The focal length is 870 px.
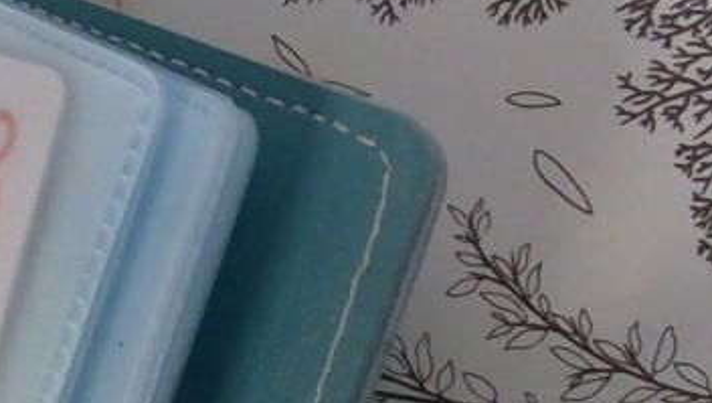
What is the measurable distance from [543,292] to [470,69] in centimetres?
2.6

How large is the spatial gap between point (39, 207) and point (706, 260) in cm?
6.9

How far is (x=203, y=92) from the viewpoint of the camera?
86 millimetres

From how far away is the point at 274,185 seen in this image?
0.091 m

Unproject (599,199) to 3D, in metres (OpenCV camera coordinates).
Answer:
(0.027, 0.000, 0.093)

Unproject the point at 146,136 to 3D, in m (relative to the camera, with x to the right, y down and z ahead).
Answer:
(-0.020, -0.006, 0.085)

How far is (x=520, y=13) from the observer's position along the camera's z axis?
0.315 feet

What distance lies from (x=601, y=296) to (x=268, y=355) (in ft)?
0.119

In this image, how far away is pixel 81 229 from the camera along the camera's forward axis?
8.6cm

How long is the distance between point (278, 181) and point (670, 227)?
42mm

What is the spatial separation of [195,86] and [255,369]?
0.030 metres

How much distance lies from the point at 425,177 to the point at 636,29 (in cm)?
2.8

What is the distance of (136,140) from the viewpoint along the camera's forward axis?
86 mm

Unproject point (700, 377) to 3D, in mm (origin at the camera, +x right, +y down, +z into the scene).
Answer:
(37, 19, 90)

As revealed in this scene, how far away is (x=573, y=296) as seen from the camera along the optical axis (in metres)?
0.094

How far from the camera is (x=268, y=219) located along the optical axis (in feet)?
0.299

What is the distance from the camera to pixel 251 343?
0.301 feet

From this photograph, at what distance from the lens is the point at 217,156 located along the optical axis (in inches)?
3.35
